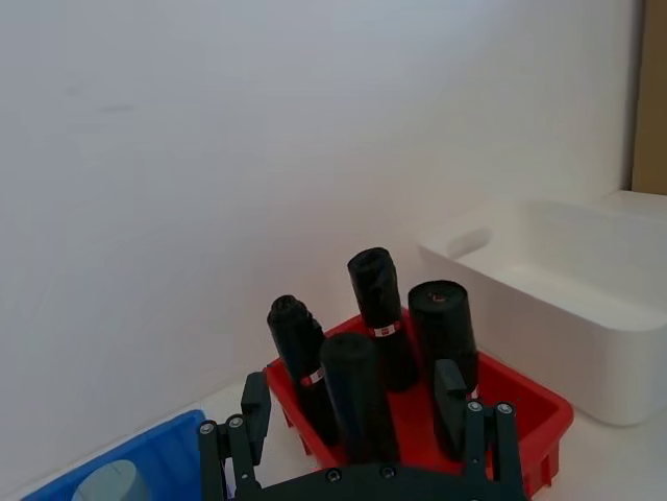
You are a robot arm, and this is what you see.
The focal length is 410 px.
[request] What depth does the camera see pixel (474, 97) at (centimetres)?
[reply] That's 58.9 centimetres.
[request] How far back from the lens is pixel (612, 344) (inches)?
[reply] Looks like 12.2 inches.
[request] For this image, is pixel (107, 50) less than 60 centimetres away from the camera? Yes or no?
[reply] Yes
